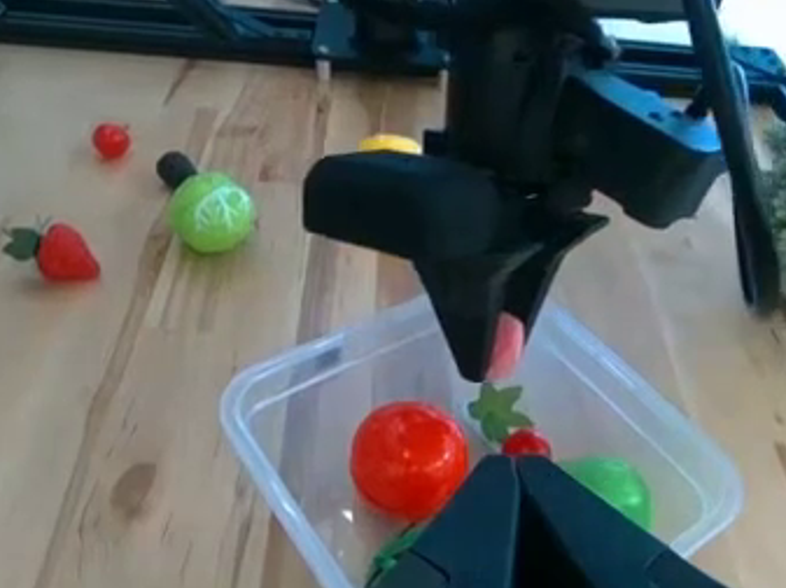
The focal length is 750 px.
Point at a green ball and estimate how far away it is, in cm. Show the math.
Location: (211, 206)
Edge pixels: (182, 183), (240, 241)
Size in the image = sqrt((240 - 182)^2 + (241 - 183)^2) = 82 px
True size ≈ 5.0 cm
Depth = focal length * true size / size in the image = 750 * 5.0 / 82 = 45.7 cm
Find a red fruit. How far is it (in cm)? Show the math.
Location: (54, 248)
Edge pixels: (8, 253), (89, 253)
Size in the image = 89 - 8 = 81 px
True size ≈ 4.6 cm
Depth = focal length * true size / size in the image = 750 * 4.6 / 81 = 42.6 cm
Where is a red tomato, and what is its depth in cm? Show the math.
Location: (406, 463)
Edge pixels: (376, 505), (439, 410)
Size in the image = sqrt((439 - 376)^2 + (505 - 410)^2) = 114 px
True size ≈ 5.2 cm
Depth = focal length * true size / size in the image = 750 * 5.2 / 114 = 34.2 cm
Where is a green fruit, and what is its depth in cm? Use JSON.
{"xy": [609, 474], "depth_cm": 32.0}
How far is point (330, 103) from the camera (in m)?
0.635
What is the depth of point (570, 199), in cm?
28.5
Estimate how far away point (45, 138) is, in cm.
55.2
